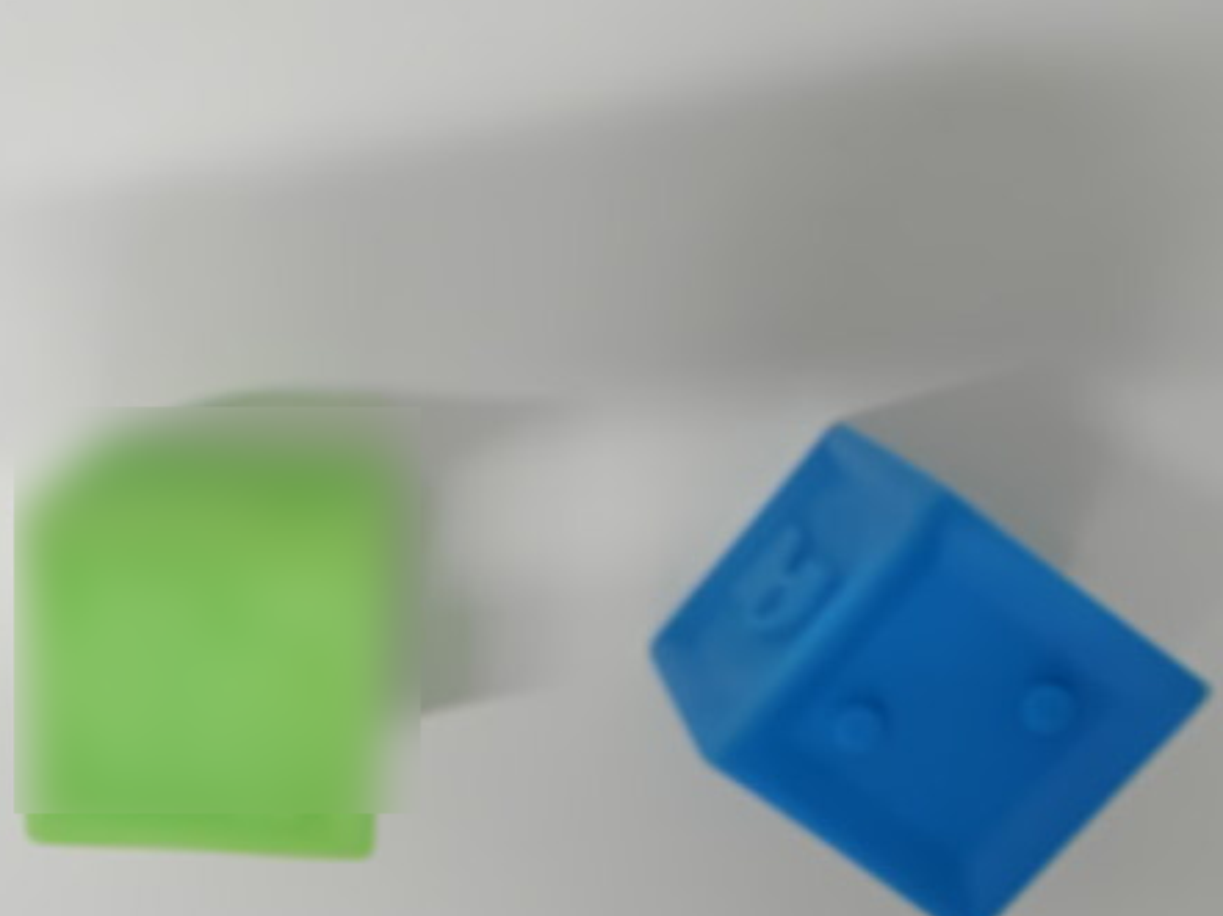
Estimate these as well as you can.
To tow the blue plastic cube seen at 884,665 toward the nearer side edge of the picture, do you pull it right?
[1] no
[2] yes
2
To push the bright green plastic cube seen at 211,557 off the farther of the photo's left and right edges, which side of it do I poke, right or left?
[1] left
[2] right
1
The arm nudges the bright green plastic cube seen at 211,557 directly toward the blue plastic cube seen at 884,665. In which image direction does the bright green plastic cube seen at 211,557 move, right or left?
[1] right
[2] left
1
